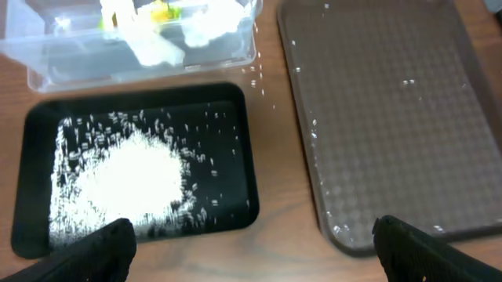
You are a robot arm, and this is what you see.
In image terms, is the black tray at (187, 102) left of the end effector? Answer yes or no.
yes
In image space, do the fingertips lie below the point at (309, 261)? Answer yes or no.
No.
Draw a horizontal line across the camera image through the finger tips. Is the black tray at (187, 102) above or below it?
The black tray at (187, 102) appears above the finger tips in the camera image.
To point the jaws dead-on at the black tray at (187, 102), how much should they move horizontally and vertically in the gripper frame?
It's 9.2 centimeters to the left and 3.6 centimeters down in the gripper's frame.
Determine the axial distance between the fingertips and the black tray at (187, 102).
27.4 centimeters from the fingertips.
